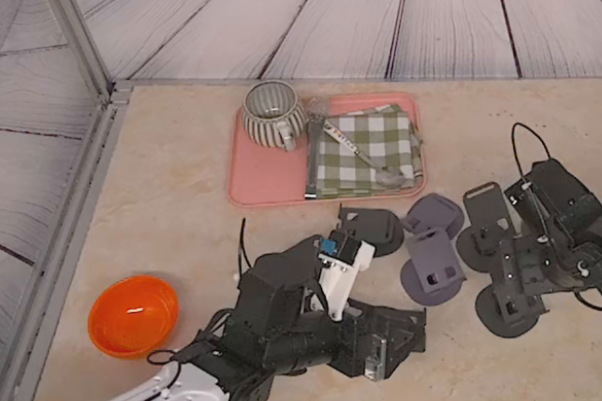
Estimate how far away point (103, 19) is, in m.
1.170
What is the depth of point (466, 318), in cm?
95.3
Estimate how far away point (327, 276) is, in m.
0.775
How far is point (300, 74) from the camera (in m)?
1.274
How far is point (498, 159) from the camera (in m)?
1.139
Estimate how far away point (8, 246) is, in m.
0.984
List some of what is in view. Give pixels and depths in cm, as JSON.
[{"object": "white handled spoon", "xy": [393, 177], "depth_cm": 107.8}, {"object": "green checkered cloth", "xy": [387, 136], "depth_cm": 114.4}]
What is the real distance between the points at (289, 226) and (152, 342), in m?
0.251
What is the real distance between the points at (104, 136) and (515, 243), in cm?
75.8
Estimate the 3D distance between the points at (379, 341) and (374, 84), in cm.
59.5
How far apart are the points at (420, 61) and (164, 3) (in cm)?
44.0
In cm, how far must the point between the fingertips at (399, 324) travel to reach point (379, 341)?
10.3
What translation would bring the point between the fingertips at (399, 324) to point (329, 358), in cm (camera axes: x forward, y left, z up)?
-8.7, 7.5, -1.2
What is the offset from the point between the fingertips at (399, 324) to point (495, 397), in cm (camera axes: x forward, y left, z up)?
4.0, -12.0, -10.1
